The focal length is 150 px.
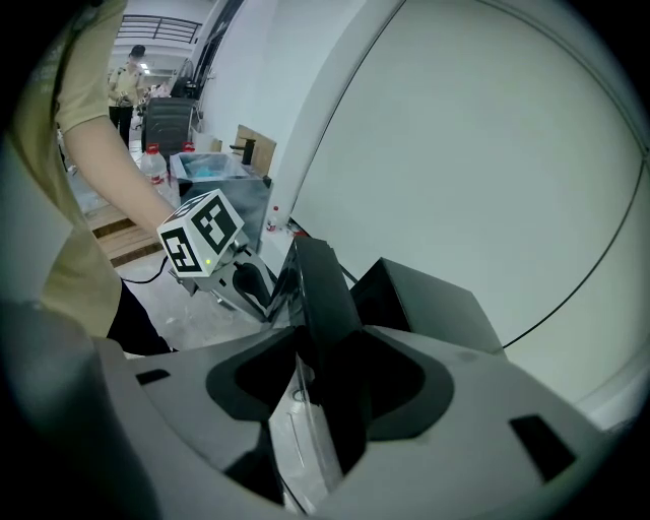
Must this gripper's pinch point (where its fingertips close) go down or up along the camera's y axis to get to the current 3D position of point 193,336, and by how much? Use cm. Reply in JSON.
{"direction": "down", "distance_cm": 49.6}

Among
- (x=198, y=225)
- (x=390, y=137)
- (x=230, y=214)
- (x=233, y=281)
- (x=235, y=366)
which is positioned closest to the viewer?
(x=235, y=366)

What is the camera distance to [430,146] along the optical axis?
0.549 metres

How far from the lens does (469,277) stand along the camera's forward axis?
2.031ft

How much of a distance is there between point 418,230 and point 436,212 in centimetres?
12.1

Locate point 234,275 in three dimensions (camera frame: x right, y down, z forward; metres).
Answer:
(-0.136, 0.030, 0.203)

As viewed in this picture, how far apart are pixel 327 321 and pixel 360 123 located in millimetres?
978

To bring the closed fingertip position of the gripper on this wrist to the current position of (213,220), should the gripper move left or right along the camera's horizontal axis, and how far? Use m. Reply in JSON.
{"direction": "left", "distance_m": 0.123}

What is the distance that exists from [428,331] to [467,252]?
74.4cm

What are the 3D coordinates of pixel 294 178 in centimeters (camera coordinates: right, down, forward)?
(-22.6, -51.5, 95.3)

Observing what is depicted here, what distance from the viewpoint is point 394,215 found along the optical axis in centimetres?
76.2

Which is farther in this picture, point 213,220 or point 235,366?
point 213,220

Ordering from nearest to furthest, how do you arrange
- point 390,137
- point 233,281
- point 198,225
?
point 198,225, point 233,281, point 390,137

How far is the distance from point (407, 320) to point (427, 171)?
0.763 meters

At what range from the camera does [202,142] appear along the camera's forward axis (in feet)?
3.872

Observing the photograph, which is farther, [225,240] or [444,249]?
[444,249]

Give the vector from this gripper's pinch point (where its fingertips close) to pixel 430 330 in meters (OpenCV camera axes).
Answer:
(0.118, 0.029, 0.032)

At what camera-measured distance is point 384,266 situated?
18.3cm

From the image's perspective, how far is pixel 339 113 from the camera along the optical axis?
2.334ft

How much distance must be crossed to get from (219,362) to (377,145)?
0.938 meters

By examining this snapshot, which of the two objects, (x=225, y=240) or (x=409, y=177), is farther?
(x=409, y=177)

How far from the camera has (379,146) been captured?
0.680 meters

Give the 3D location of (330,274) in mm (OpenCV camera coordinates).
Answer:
(2, 16, 127)

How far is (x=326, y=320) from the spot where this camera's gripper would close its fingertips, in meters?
0.009

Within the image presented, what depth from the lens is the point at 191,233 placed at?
12.1 centimetres

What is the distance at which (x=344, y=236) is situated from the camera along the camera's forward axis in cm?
97.6

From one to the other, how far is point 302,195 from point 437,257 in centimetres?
94.6
